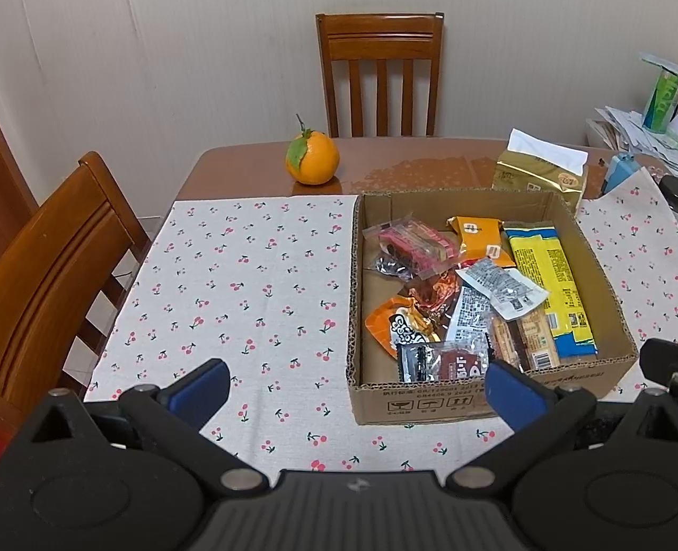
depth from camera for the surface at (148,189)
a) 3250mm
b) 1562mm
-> b
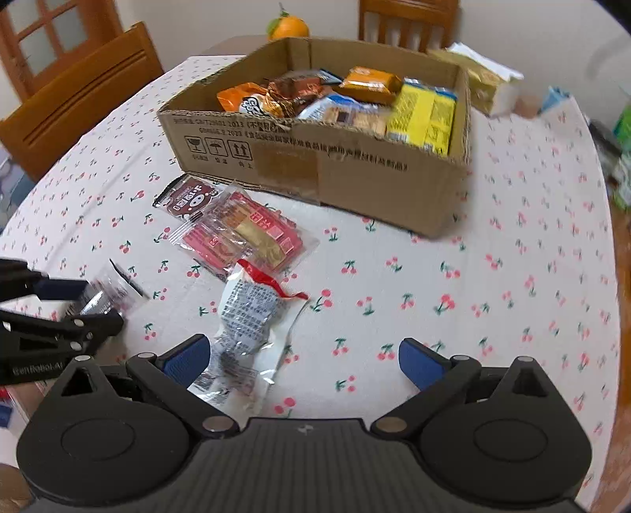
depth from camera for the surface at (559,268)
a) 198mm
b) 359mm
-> a
